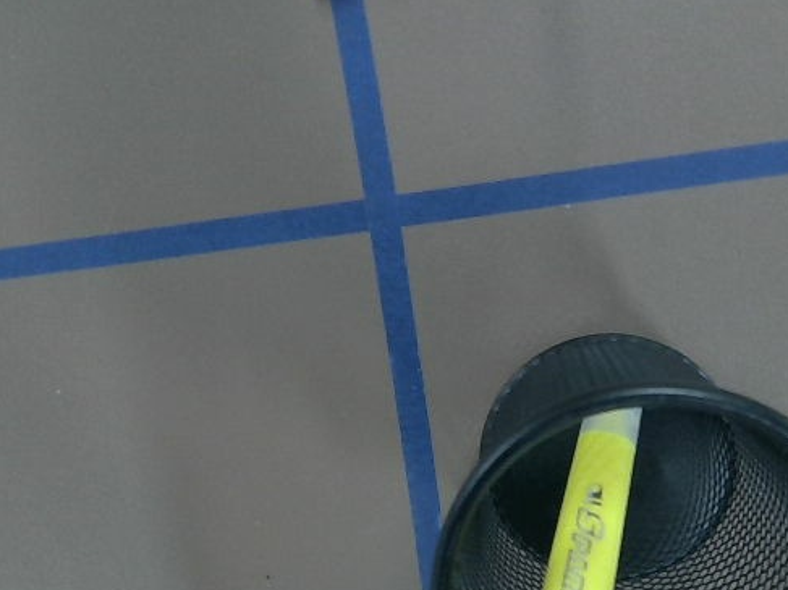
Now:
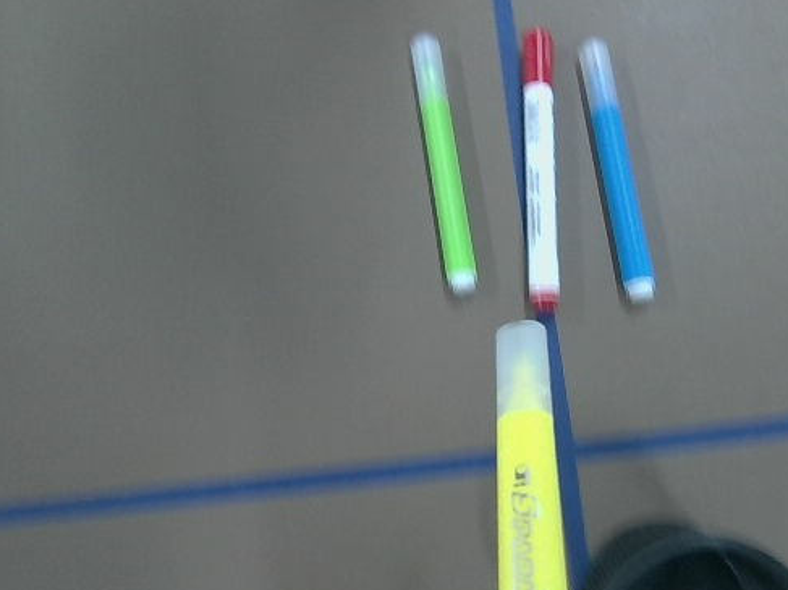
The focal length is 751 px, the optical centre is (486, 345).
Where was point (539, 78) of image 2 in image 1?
out of view
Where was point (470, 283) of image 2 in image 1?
out of view
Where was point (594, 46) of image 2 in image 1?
out of view
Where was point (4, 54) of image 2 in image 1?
out of view
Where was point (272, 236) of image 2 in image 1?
out of view
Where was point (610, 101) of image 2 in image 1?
out of view
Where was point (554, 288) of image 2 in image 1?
out of view
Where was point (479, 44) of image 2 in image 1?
out of view
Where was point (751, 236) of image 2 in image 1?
out of view
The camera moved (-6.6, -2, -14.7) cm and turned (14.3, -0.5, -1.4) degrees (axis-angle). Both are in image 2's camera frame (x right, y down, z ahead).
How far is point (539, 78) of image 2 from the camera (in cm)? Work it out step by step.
In image 1: out of view, so can't triangulate
Depth by eye ≈ 39.3 cm
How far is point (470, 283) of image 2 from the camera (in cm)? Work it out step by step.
In image 1: out of view, so can't triangulate
Depth by eye ≈ 38.9 cm
